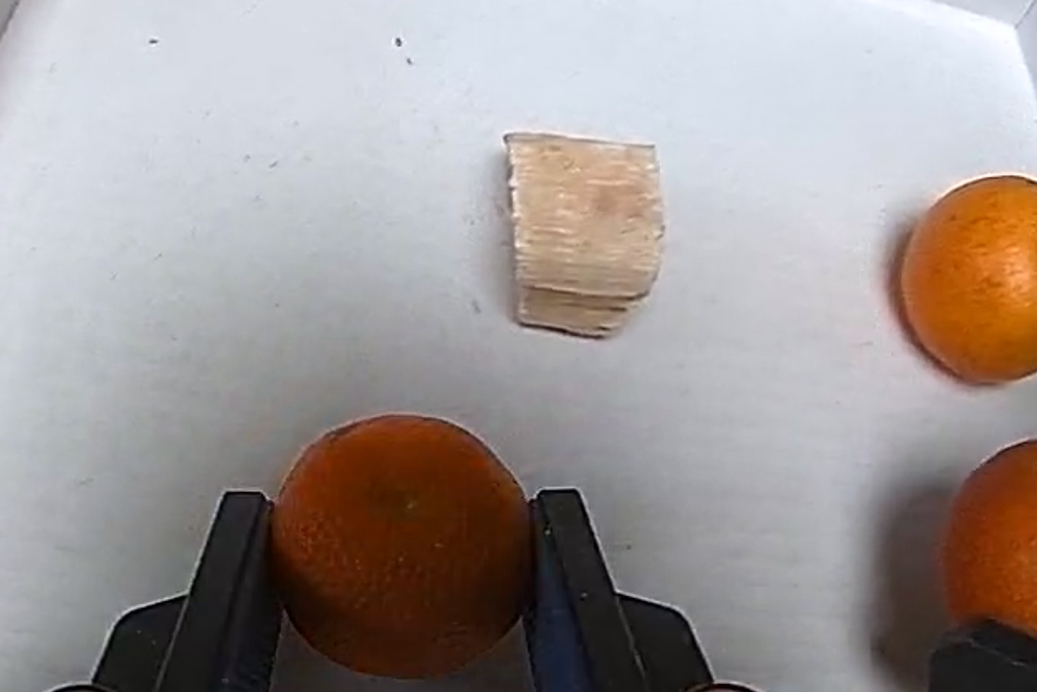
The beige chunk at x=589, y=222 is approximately 21 mm in width.
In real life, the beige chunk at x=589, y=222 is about 29 mm long.
